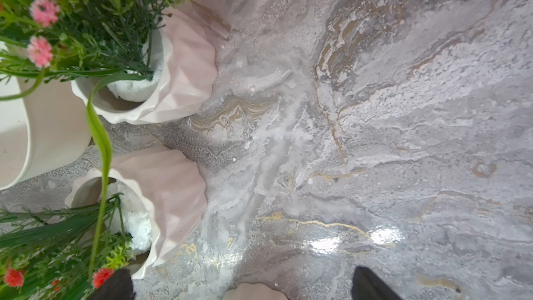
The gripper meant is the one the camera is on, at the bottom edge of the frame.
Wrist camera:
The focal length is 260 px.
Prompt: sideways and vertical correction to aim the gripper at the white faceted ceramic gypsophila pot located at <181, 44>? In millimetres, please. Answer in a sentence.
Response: Move the gripper 40 mm to the left and 63 mm up.

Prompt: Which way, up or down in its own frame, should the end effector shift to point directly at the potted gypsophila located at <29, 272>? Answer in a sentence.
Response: To aim directly at the potted gypsophila located at <29, 272>, the end effector must shift, in its own frame, down.

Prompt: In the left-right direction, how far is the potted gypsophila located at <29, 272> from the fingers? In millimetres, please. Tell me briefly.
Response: Roughly 119 mm to the left.

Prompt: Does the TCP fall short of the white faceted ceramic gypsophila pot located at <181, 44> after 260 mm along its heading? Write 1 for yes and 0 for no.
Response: 0

